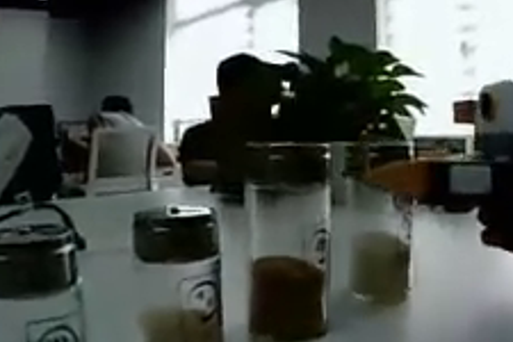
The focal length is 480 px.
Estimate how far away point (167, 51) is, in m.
4.21
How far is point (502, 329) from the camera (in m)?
0.29
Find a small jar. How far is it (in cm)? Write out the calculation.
Position in the image: (174, 238)
Opposite edges: (141, 298), (219, 293)
Size in the image = sqrt((219 - 141)**2 + (298 - 293)**2) = 78 px
Real size ~ 3.8 cm
Distance from the camera = focal length * real size / size in the image = 480 * 3.8 / 78 = 23.4 cm
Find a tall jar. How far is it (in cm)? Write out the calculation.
Position in the image: (286, 192)
Opposite edges: (249, 242), (329, 242)
Size in the image = 329 - 249 = 80 px
Real size ~ 4.8 cm
Distance from the camera = focal length * real size / size in the image = 480 * 4.8 / 80 = 28.8 cm
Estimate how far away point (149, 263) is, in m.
0.23
